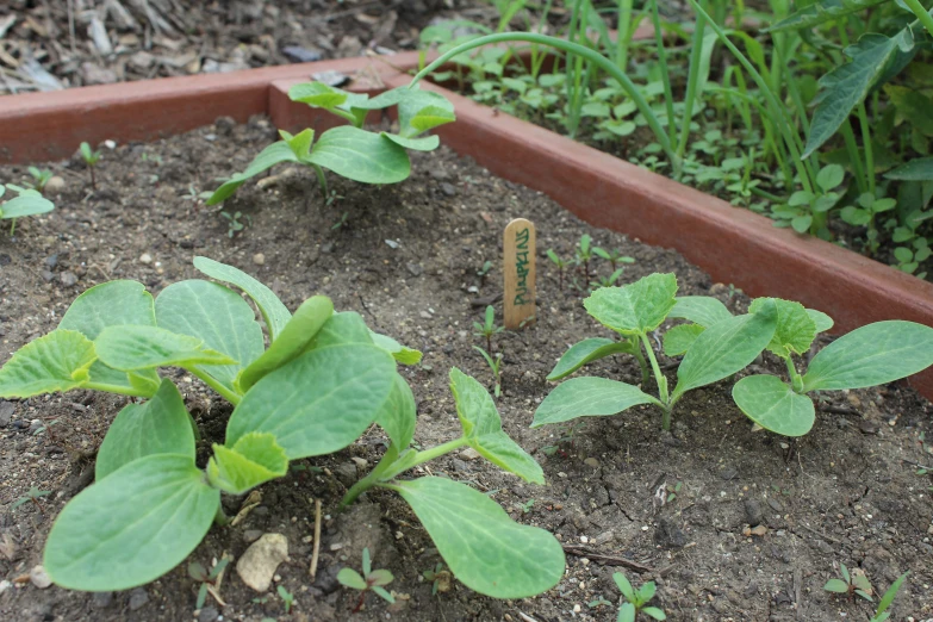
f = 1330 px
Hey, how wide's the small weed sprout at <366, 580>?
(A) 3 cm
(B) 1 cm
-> A
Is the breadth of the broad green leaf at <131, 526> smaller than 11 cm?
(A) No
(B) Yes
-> B
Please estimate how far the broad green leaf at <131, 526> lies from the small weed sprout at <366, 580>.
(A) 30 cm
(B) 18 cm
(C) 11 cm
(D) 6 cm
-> C
